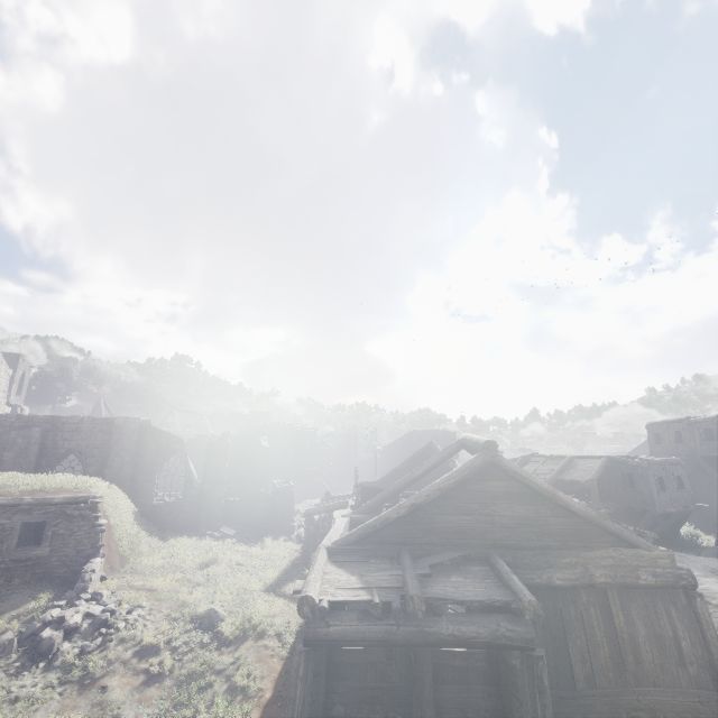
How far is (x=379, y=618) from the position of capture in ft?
23.9

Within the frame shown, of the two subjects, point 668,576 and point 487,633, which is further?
point 668,576

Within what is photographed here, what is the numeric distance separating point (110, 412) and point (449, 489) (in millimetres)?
54084

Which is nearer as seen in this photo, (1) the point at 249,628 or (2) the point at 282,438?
(1) the point at 249,628

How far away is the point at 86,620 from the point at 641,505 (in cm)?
2894

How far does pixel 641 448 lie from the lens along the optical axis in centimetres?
5412

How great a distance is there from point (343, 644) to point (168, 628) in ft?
24.8

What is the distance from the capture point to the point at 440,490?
9672 mm

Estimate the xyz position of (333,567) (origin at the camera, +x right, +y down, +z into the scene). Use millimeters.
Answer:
(-626, 5163, 8906)

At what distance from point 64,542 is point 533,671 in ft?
51.3

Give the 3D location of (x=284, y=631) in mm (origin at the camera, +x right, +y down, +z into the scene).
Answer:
(-2430, 8863, 11695)

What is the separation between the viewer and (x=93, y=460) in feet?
68.7

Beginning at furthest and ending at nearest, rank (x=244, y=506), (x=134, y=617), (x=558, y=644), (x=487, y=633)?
1. (x=244, y=506)
2. (x=134, y=617)
3. (x=558, y=644)
4. (x=487, y=633)

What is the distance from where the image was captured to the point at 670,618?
8.69 metres

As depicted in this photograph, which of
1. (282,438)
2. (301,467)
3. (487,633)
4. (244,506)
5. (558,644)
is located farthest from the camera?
(301,467)

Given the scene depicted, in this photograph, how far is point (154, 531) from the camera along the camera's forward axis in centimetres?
1897

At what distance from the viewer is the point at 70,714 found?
7.87 meters

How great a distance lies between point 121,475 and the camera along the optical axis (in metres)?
21.1

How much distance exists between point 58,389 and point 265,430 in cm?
5769

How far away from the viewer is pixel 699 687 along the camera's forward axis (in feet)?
27.2

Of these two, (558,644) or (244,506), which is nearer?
(558,644)

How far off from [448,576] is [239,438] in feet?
125

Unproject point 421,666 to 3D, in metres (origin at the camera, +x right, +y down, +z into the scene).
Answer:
(1.45, 7.19, 8.38)
